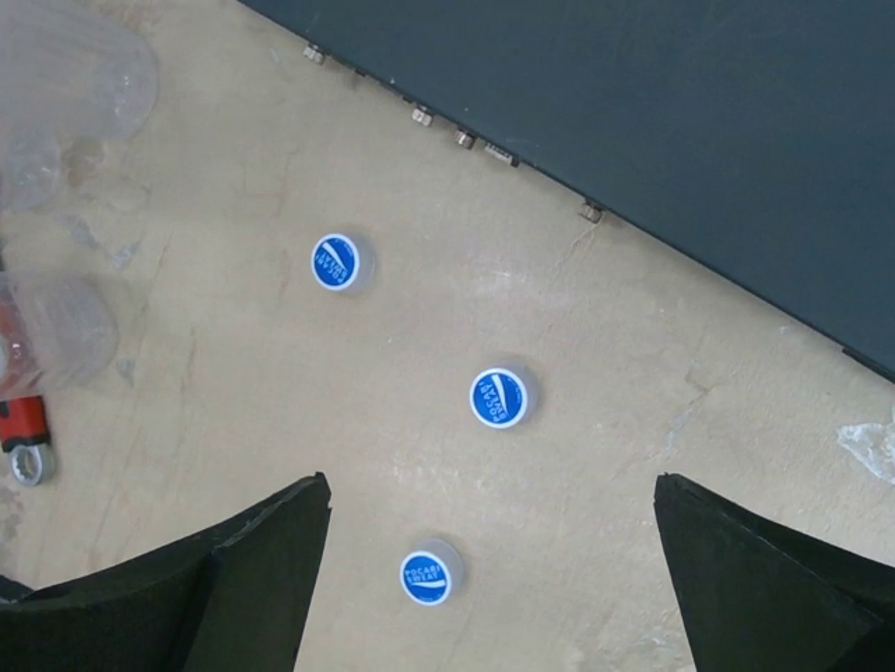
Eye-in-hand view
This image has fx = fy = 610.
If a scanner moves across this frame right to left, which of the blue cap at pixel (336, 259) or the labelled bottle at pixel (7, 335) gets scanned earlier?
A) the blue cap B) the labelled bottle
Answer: A
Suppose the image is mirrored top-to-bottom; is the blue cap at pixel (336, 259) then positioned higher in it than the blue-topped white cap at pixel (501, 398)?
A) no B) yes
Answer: A
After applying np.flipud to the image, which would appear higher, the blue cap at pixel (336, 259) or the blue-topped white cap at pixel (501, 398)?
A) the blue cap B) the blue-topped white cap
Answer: B
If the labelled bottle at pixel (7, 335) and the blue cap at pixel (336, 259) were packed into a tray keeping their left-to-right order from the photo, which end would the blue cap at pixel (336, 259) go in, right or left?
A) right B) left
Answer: A
